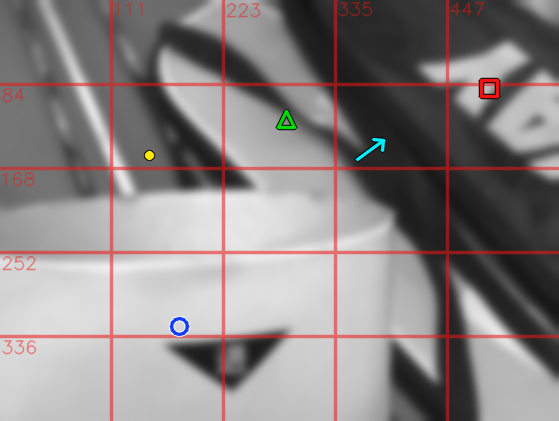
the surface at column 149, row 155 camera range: 408 mm.
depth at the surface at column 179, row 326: 78 mm.
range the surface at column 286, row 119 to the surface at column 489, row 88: 123 mm.
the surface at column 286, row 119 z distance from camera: 430 mm.
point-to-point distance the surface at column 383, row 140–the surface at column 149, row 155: 131 mm.
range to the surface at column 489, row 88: 458 mm.
